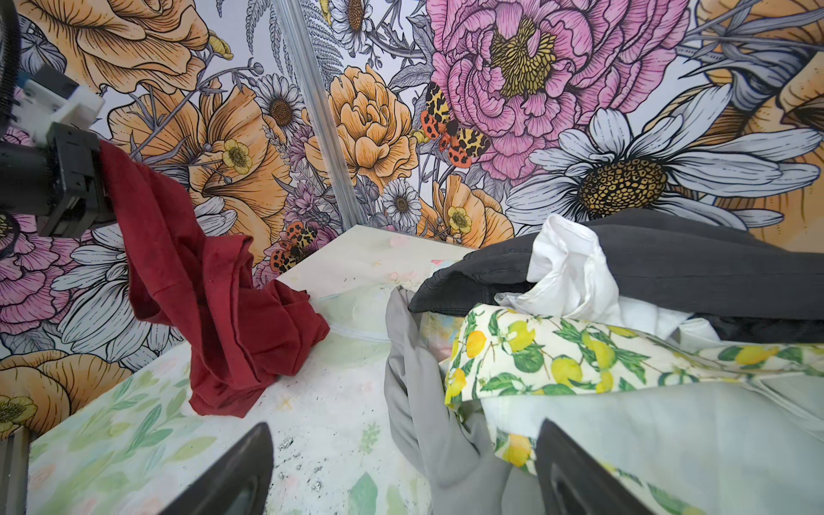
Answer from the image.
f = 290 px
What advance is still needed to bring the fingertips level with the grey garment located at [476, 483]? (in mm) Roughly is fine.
68 mm
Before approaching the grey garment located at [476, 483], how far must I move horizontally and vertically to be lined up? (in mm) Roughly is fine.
right 58 mm, down 151 mm
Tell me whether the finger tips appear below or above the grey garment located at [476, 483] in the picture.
above
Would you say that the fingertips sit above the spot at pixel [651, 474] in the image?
yes
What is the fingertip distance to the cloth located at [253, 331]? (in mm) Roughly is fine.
356 mm
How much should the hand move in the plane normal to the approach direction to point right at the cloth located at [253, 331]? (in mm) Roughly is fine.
left 199 mm, down 154 mm
